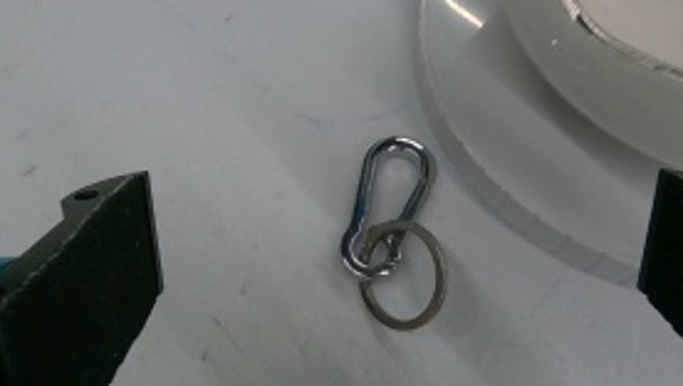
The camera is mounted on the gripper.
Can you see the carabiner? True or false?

True.

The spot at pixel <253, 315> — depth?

15.7 cm.

